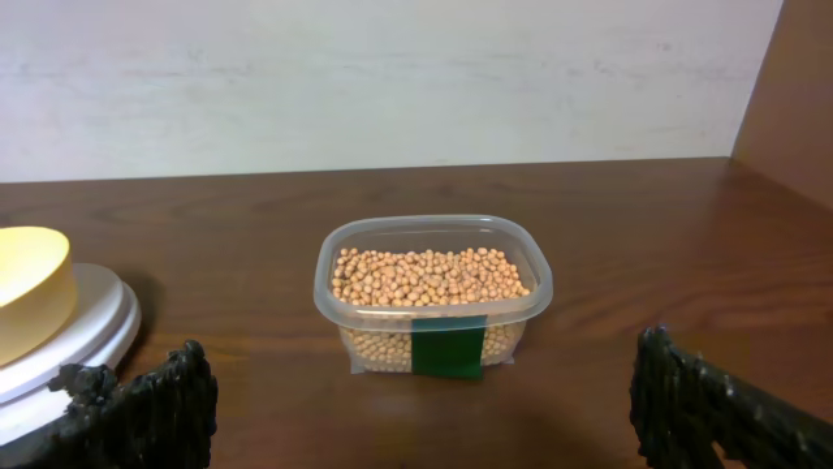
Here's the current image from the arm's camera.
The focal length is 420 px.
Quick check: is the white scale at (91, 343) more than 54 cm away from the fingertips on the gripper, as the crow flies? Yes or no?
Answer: No
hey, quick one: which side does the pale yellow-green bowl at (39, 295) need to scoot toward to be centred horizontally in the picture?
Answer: right
